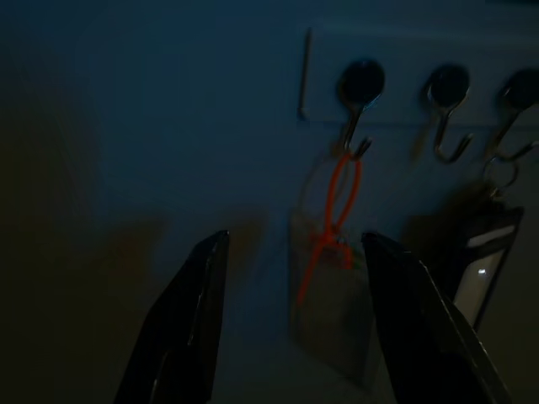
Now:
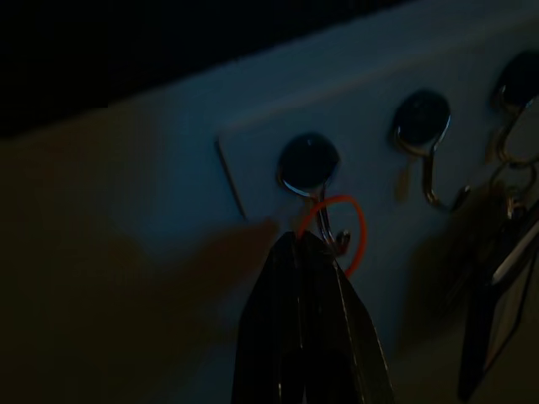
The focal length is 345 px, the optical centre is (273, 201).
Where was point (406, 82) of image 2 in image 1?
[445, 53]
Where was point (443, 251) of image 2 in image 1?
[431, 224]
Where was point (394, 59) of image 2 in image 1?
[442, 33]
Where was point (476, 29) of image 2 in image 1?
[500, 37]
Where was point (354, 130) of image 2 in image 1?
[400, 73]
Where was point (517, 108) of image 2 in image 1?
[515, 110]
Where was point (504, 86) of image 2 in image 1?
[509, 89]
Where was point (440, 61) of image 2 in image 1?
[471, 49]
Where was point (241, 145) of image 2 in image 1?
[326, 46]
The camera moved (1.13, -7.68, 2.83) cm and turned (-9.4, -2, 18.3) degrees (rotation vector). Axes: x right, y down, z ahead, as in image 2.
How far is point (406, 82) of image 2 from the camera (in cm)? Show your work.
Same point in image 1: (445, 53)
Lens distortion: small
Without the rotation = (445, 53) rotated by (9.4, 2, -18.3) degrees = (407, -79)
Parallax in y = -79 - 82 = -161 px
Pixels from centre = -79 - 201 = -280 px
Depth = (focal length * move down - pixels from centre * move ahead) / parallax = (345 * (-7.68) - (-280) * 2.83) / (-161) = (-2649.6 - (-792.4)) / (-161) = -1857.2 / (-161) = 11.5 cm
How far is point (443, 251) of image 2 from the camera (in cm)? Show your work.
Same point in image 1: (431, 224)
Lens distortion: small
Without the rotation = (431, 224) rotated by (9.4, 2, -18.3) degrees = (438, 114)
Parallax in y = 114 - 251 = -137 px
Pixels from centre = 114 - 201 = -87 px
Depth = (focal length * move down - pixels from centre * move ahead) / parallax = (345 * (-7.68) - (-87) * 2.83) / (-137) = (-2649.6 - (-246.21)) / (-137) = -2403.39 / (-137) = 17.5 cm
